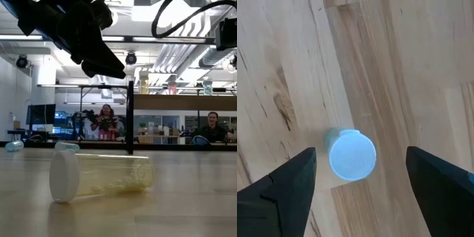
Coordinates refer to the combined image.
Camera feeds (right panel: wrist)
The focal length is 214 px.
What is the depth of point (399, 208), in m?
0.19
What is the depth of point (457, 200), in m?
0.07
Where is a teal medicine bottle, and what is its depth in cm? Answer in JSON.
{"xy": [353, 156], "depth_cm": 11.6}
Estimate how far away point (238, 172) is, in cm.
16.3
